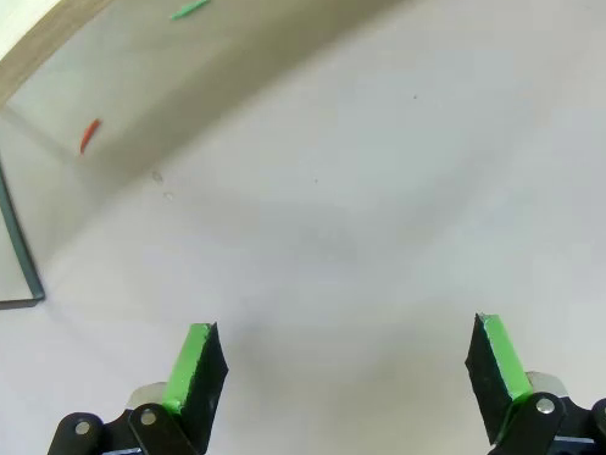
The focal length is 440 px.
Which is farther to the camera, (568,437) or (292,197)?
(292,197)

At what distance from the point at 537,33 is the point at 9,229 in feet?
1.271

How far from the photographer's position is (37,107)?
0.289 meters

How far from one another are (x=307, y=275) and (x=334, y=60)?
123mm

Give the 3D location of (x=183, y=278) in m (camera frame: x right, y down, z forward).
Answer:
(-0.071, 0.030, 0.255)

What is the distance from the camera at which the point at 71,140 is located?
27.9cm

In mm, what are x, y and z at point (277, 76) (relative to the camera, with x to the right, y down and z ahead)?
(-16, -88, 250)

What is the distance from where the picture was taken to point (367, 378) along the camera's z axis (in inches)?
9.09

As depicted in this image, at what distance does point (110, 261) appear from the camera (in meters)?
0.266

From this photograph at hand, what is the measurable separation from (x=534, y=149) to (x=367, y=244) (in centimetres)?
10.8

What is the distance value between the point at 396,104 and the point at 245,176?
0.309ft

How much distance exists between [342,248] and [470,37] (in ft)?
0.470

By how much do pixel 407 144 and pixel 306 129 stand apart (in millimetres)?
57

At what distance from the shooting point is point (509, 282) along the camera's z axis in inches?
8.58

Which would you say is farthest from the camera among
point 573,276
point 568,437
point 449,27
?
point 449,27

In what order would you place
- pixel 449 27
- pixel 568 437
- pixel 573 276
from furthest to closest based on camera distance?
1. pixel 449 27
2. pixel 573 276
3. pixel 568 437

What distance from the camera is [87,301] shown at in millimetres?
269

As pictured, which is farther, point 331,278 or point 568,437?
point 331,278

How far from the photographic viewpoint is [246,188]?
250 millimetres

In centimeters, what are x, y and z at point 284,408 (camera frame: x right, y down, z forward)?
(-1.2, 10.3, 23.9)

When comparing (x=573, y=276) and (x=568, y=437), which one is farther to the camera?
(x=573, y=276)

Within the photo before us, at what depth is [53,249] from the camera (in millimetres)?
278

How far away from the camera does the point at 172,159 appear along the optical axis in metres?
0.260
